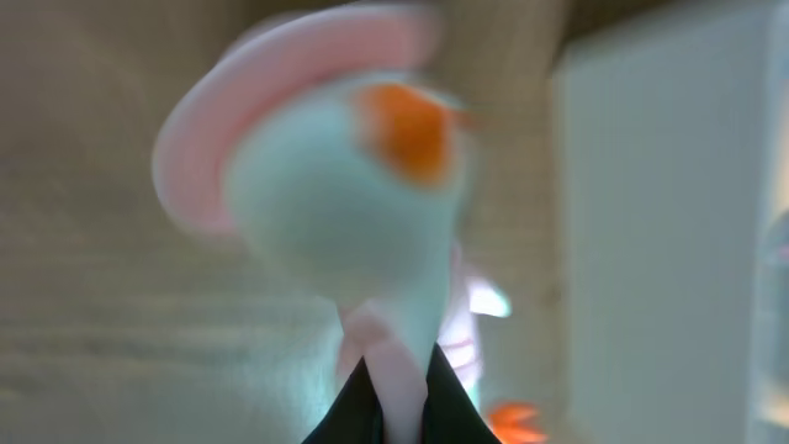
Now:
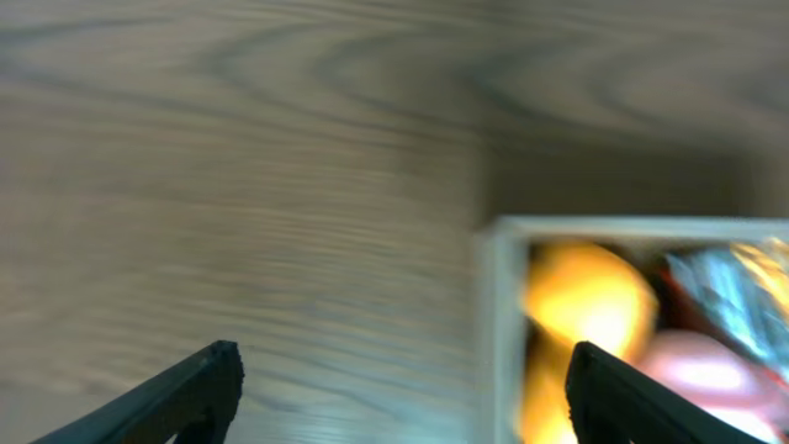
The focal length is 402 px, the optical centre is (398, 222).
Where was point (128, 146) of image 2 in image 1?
out of view
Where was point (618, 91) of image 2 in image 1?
out of view
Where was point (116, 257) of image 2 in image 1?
out of view
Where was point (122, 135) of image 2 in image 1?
out of view
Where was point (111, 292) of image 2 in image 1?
out of view
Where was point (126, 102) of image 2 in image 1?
out of view
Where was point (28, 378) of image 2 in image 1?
out of view
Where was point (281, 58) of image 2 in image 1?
out of view
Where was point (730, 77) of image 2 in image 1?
out of view
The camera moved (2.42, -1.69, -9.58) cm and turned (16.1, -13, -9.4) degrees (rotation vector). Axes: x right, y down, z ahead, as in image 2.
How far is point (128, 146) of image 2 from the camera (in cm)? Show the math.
In image 1: out of view, so can't triangulate
Estimated depth ≈ 30.8 cm
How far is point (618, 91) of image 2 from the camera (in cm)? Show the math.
In image 1: out of view, so can't triangulate
Estimated depth ≈ 29.3 cm
